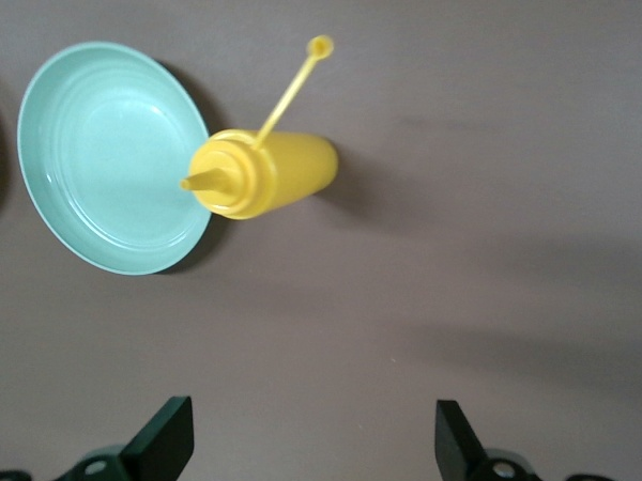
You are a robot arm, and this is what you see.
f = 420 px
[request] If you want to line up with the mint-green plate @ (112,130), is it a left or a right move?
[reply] left
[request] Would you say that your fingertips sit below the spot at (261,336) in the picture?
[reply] yes
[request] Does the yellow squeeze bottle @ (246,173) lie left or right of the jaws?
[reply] left
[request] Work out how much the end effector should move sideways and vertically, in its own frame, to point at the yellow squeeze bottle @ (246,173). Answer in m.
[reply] 0.039 meters left, 0.097 meters up
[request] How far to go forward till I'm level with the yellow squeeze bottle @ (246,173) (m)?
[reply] 0.057 meters
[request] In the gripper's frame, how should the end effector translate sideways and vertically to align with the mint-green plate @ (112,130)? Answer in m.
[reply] 0.201 meters left, 0.151 meters up
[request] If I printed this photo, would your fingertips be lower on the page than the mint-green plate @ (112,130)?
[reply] yes
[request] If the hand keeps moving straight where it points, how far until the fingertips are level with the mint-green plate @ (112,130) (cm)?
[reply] 23.5 centimeters
